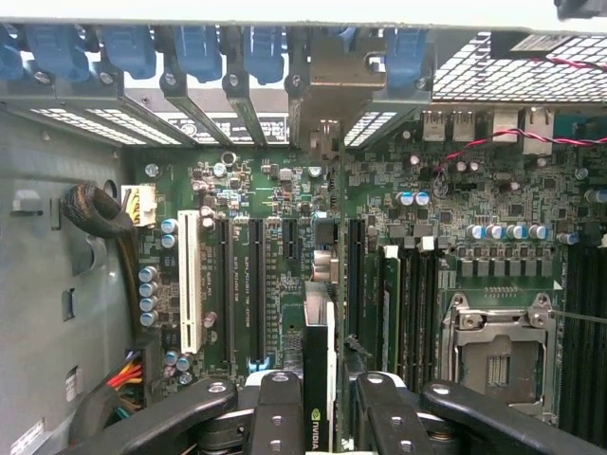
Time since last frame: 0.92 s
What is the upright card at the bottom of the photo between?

The upright card is between the black gripper fingers.

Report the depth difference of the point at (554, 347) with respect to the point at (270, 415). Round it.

16 centimeters

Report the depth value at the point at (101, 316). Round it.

20 centimeters

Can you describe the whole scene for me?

This is a view inside an open computer case, with a green circuit board full of slots, capacitors and connectors. Black gripper fingers at the bottom of the view are around an upright card, and blue plastic clips line the top. Bundled wires run along the left side, and a red and white twisted wire crosses the upper right.

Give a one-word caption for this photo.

Electronics

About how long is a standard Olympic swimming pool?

A standard Olympic swimming pool is 50 metres long.

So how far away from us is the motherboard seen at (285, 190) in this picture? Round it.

23 centimeters

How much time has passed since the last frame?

0.92 s have passed since the last frame.

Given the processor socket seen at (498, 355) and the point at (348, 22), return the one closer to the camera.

the point at (348, 22)

